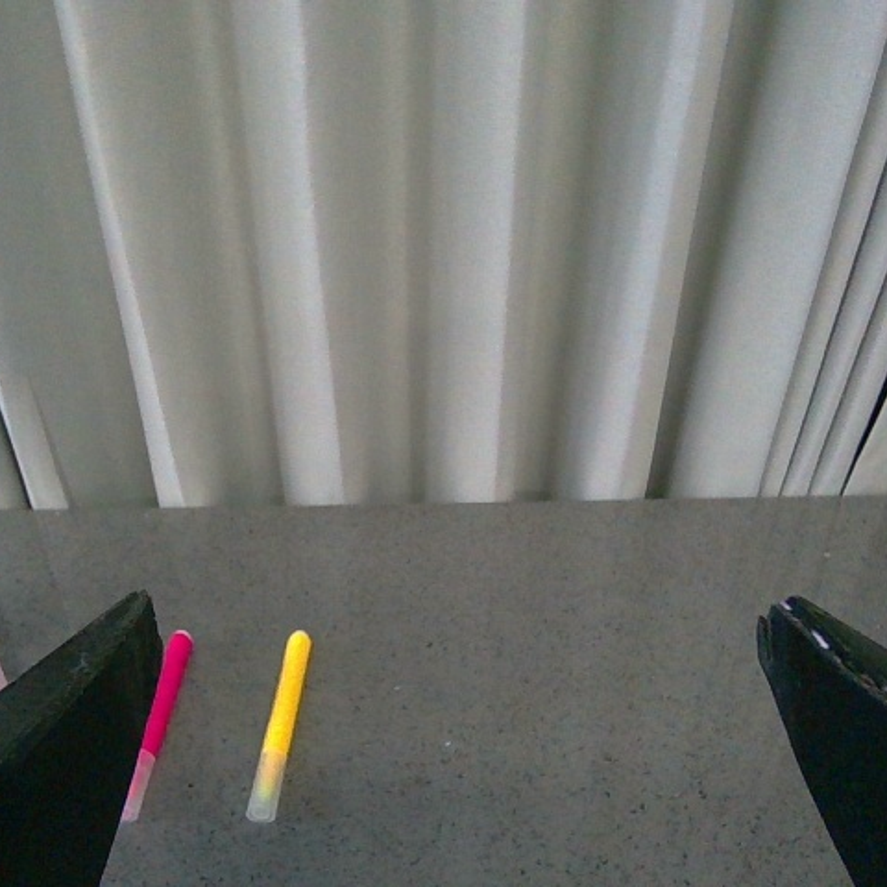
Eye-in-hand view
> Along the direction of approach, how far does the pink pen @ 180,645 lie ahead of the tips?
28.9 cm ahead.
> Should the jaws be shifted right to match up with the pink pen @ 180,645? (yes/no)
no
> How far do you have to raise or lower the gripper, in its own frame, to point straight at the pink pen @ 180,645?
Move 29.3 cm down.
